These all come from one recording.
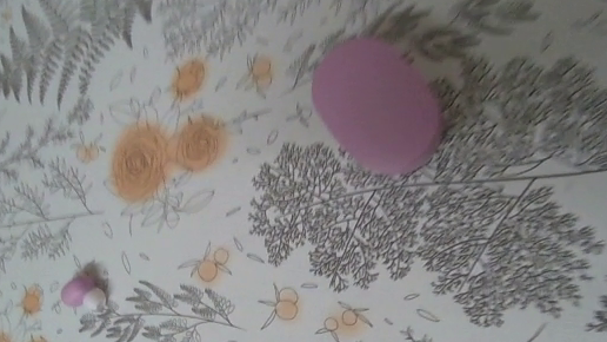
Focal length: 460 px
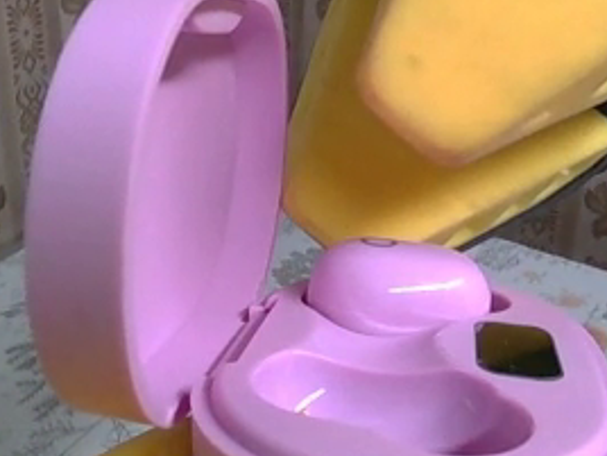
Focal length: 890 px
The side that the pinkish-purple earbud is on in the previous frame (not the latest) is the left.
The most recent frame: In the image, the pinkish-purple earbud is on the right.
